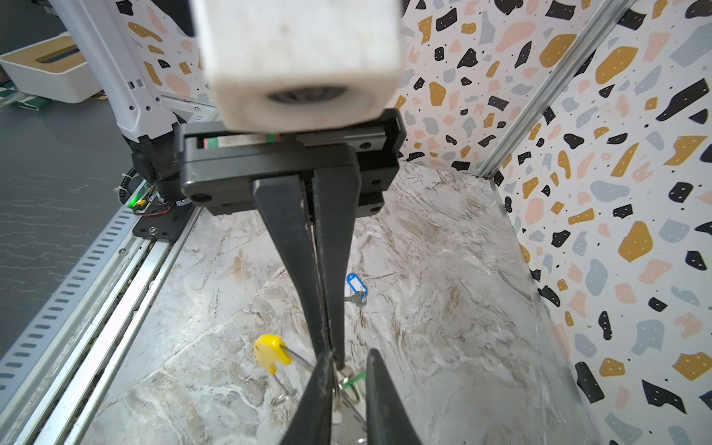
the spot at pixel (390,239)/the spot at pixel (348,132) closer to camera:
The spot at pixel (348,132).
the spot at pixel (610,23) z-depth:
495mm.
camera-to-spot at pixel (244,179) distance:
102mm.
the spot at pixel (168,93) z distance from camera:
688mm.
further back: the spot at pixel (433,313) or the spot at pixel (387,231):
The spot at pixel (387,231).
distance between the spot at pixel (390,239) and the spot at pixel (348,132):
446mm.
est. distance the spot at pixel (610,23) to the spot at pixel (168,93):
1037mm.
